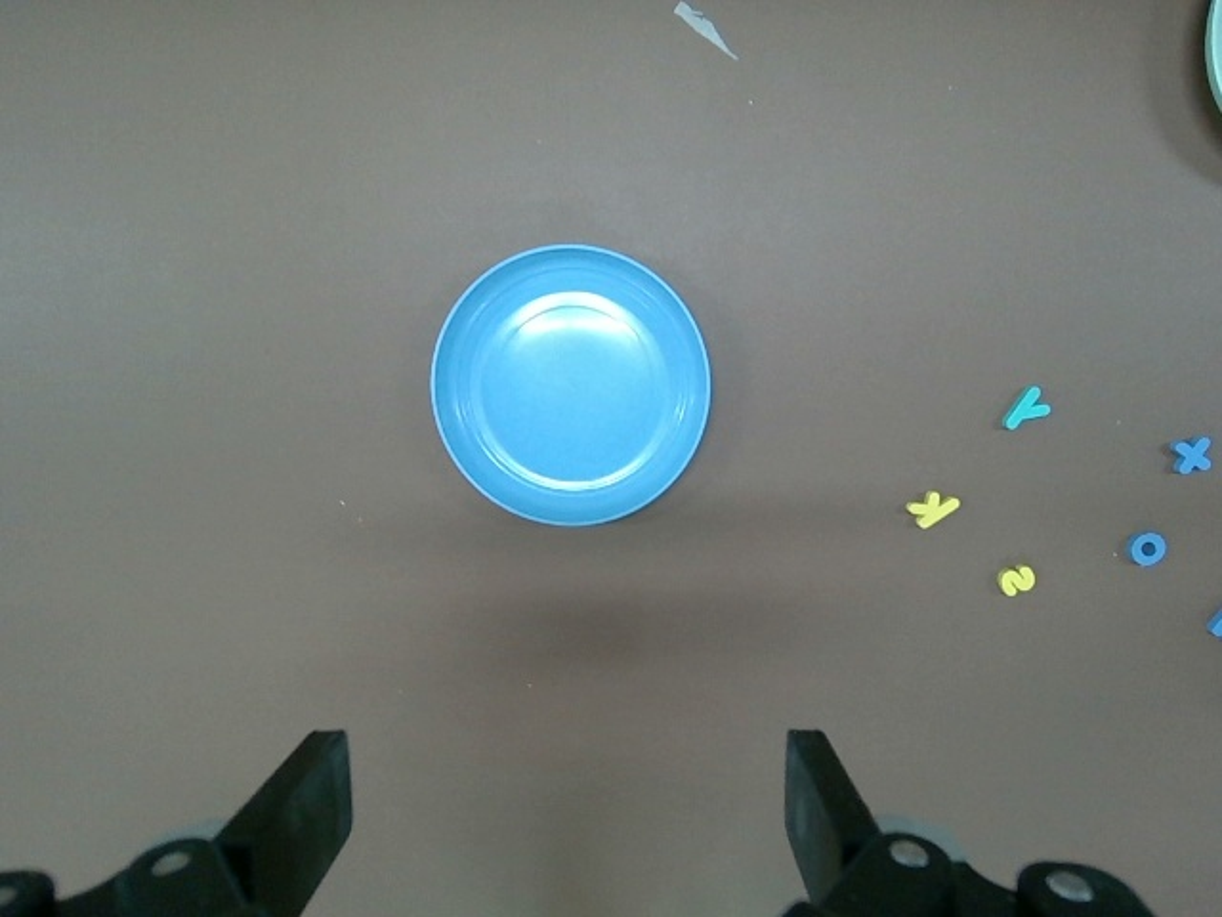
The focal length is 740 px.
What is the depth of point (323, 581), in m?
0.572
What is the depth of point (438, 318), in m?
0.540
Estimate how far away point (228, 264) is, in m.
0.538
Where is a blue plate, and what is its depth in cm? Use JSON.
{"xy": [569, 362], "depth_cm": 53.6}
